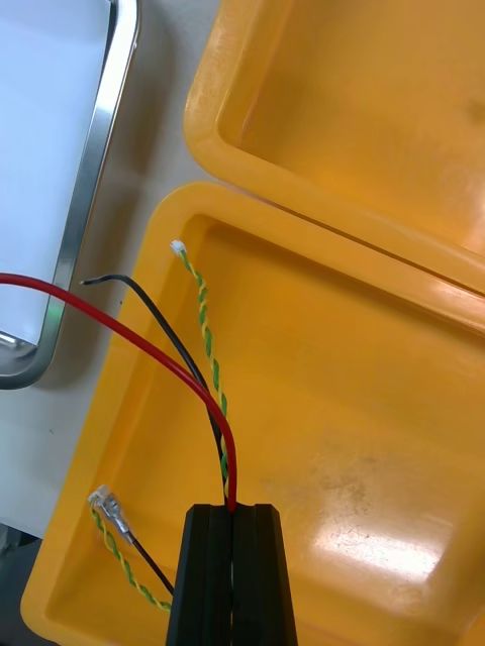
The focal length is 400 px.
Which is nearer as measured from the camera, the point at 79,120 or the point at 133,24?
the point at 133,24

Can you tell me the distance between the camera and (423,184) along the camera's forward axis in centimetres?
23.3

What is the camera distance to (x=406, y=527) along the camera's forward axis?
293 mm

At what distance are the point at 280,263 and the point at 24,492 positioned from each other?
269mm

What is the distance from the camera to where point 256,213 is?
0.595 feet

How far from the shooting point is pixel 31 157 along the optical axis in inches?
9.59

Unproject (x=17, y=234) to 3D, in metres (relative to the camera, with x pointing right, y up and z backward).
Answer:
(-0.140, 0.057, -0.257)

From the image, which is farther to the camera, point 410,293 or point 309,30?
point 309,30

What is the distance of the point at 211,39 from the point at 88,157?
8.9 centimetres

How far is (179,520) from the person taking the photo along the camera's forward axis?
1.008ft

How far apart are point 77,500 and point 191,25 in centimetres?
28.0

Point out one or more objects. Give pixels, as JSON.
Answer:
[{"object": "cables", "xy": [230, 468]}]

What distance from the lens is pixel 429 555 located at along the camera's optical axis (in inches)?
11.76

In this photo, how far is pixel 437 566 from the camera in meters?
0.301

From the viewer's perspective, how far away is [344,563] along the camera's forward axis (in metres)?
0.306

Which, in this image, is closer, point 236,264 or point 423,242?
point 423,242

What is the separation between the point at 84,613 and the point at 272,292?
0.829ft

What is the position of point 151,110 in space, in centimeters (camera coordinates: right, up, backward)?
(-4.9, 12.6, -23.6)
